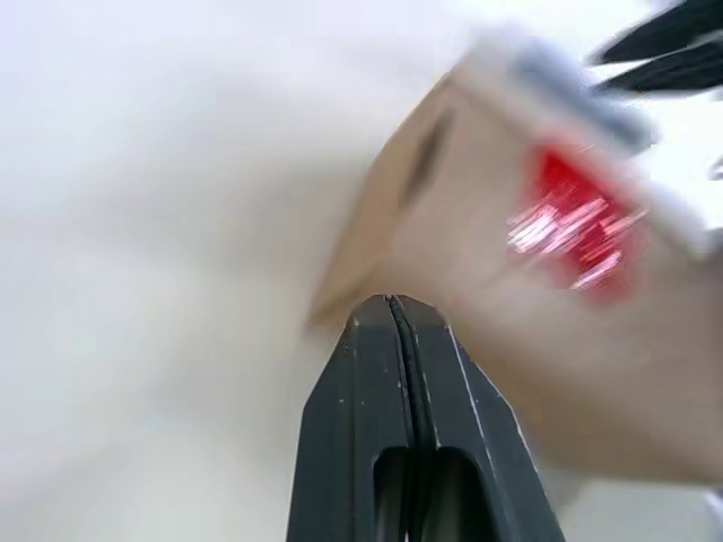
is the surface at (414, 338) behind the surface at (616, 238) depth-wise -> no
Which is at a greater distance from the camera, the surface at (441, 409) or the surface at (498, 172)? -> surface at (498, 172)
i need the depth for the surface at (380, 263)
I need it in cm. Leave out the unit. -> 11.1
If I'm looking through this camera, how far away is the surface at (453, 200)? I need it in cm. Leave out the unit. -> 12.1
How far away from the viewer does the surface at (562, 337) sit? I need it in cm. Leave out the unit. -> 11.7
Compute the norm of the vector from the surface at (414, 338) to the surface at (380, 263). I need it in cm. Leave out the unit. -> 4.1
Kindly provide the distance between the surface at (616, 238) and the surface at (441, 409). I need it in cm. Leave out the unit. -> 10.4
